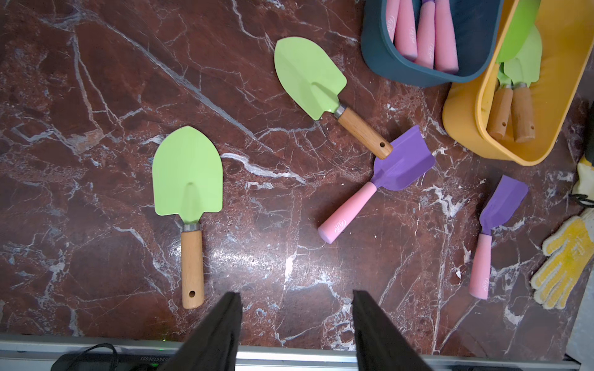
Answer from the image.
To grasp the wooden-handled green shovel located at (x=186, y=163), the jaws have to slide left.
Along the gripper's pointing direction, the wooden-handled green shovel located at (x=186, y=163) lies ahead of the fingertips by 17 centimetres.
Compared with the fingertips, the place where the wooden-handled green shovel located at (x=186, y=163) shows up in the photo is higher.
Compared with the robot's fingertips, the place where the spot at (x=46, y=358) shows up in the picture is lower.
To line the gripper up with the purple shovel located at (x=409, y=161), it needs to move 17 centimetres right.
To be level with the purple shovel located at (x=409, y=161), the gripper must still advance 23 centimetres.
